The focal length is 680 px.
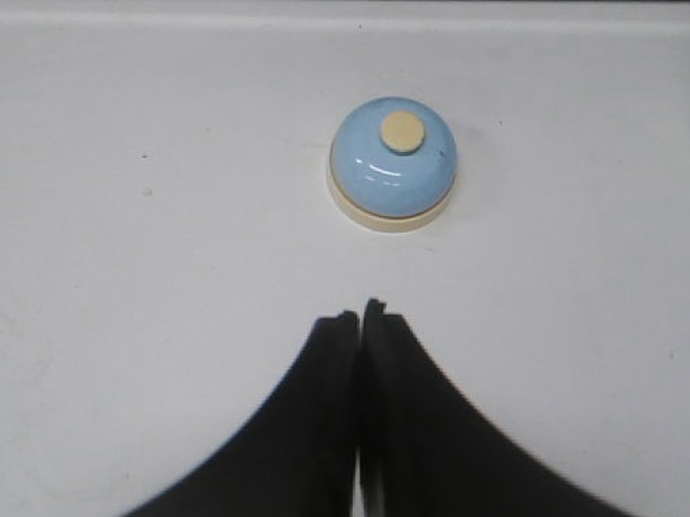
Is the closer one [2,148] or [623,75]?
[2,148]

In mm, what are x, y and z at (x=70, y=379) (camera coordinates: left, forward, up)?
(117, 300, -51)

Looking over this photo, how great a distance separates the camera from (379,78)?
0.36m

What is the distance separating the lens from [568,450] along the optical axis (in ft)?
0.98

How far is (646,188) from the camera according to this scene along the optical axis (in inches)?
13.45

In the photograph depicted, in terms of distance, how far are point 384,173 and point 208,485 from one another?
0.24m

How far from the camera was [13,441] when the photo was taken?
29.2 centimetres

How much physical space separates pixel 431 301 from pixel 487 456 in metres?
0.25

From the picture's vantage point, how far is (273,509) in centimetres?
6.4

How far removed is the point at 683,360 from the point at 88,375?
0.26 m

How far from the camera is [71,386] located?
0.30 m

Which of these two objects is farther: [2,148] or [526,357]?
[2,148]

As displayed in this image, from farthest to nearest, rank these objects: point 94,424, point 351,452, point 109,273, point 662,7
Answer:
point 662,7
point 109,273
point 94,424
point 351,452

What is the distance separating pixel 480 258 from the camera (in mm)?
327

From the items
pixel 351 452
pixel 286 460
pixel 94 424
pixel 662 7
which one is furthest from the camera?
pixel 662 7

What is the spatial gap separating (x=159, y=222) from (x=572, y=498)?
0.28 meters

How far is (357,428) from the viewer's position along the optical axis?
0.342 ft

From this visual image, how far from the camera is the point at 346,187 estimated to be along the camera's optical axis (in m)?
0.32

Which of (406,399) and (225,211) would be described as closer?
(406,399)

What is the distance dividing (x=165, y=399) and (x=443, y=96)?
7.96 inches

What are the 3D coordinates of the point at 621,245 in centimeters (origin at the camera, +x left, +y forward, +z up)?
(-13.4, 33.1, 0.6)

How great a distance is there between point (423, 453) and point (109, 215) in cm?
28.1

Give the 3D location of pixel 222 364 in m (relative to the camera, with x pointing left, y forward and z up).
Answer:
(0.054, 0.305, -0.046)
